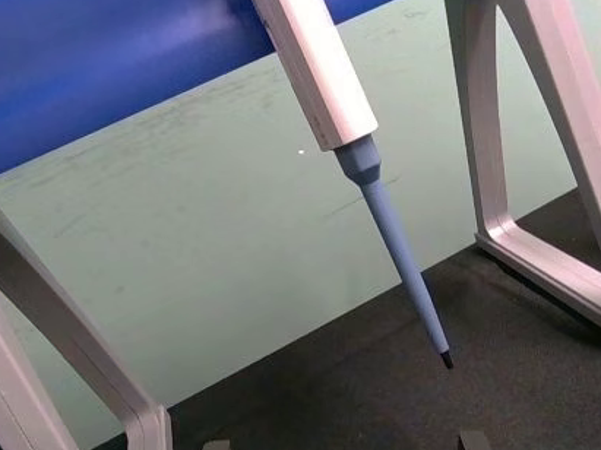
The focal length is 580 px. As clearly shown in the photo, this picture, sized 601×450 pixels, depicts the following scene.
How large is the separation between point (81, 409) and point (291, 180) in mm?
393

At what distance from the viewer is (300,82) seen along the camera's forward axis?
0.743ft

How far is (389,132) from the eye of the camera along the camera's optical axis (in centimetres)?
74.5

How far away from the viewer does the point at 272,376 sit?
0.41m

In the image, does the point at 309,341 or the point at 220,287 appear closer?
the point at 309,341

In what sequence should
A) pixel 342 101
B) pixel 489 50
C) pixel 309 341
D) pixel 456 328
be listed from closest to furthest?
1. pixel 342 101
2. pixel 489 50
3. pixel 456 328
4. pixel 309 341

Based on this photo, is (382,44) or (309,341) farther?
(382,44)

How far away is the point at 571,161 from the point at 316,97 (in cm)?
13.9

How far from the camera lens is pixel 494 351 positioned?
33.9 centimetres

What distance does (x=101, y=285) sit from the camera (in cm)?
69.3

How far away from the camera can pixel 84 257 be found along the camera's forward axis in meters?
0.68

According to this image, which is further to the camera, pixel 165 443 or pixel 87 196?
pixel 87 196

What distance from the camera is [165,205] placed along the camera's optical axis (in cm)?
68.6

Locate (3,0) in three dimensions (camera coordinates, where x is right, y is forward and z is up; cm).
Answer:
(-11.9, 23.5, 9.0)

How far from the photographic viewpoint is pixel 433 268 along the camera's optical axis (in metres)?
0.43

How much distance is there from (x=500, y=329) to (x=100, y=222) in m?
0.48

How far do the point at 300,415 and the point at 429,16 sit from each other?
1.775 feet

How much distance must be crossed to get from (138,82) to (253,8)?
2.27 inches

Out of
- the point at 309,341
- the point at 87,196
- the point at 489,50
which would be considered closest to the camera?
the point at 489,50

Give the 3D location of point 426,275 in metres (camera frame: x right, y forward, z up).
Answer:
(0.094, 0.429, -0.038)

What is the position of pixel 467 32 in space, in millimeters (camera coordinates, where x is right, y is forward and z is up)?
(95, 326, 110)

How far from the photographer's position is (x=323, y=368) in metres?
0.39

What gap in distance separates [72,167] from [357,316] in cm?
38.3
